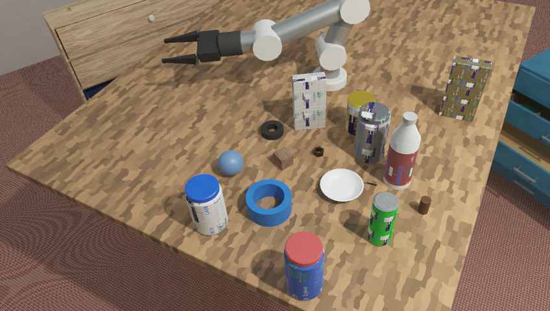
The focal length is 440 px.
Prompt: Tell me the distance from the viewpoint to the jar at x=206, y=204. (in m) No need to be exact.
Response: About 0.95 meters

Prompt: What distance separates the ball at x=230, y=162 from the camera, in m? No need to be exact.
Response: About 1.11 meters

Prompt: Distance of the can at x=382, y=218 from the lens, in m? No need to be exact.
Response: About 0.91 meters

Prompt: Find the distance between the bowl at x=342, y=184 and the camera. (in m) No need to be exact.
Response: About 1.11 meters

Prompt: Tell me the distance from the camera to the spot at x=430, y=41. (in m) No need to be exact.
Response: About 1.56 meters

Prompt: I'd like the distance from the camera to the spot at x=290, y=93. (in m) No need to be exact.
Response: About 1.39 meters

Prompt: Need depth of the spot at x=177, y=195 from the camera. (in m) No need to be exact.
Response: About 1.12 meters

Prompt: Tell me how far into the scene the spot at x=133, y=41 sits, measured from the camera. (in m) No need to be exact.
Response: About 2.16 meters

